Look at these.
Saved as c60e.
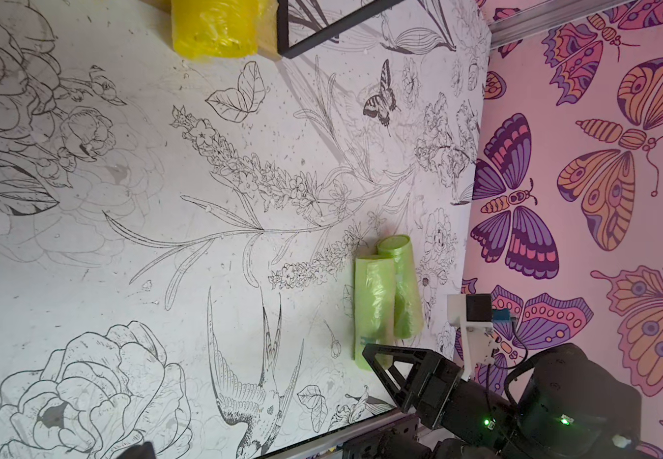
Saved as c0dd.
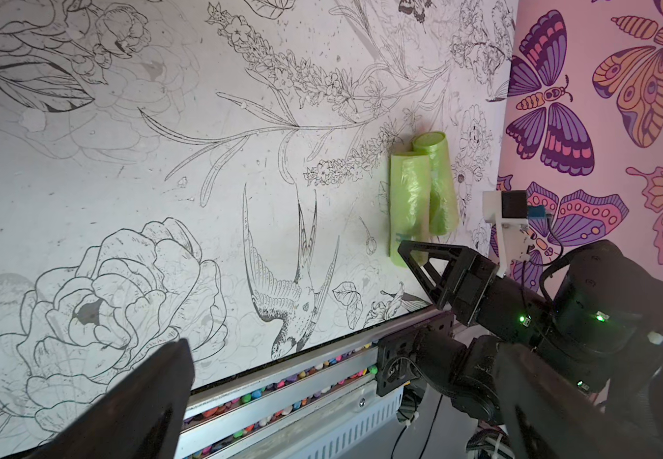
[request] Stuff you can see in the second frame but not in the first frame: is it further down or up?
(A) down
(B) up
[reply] (A)
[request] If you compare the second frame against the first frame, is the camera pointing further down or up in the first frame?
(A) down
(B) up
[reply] (B)
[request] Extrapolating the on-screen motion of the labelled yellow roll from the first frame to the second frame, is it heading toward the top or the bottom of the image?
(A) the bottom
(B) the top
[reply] (B)
